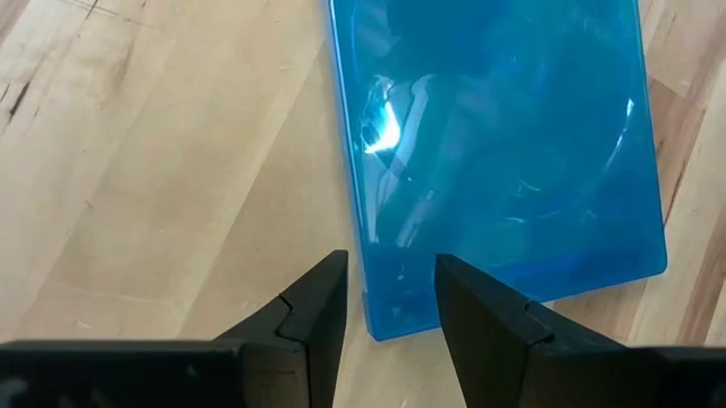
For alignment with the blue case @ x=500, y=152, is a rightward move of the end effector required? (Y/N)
Y.
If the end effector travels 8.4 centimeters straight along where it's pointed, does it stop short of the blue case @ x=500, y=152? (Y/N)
N.
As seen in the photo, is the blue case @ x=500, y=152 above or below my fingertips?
Above.
